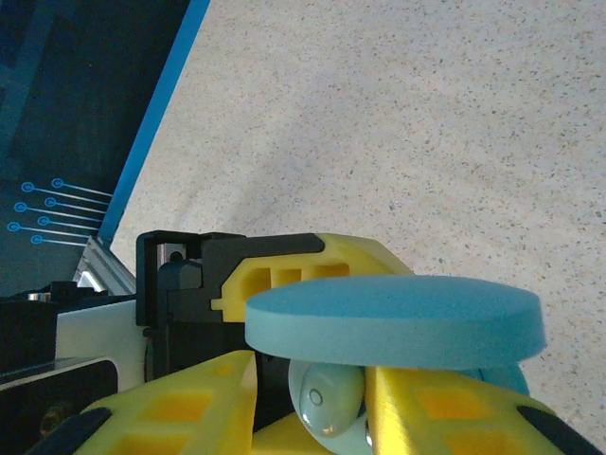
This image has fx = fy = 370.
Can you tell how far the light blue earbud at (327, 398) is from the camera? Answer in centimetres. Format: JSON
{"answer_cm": 9.2}
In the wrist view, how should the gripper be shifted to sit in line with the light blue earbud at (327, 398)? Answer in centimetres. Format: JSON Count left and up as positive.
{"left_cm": -0.4, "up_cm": -0.6}
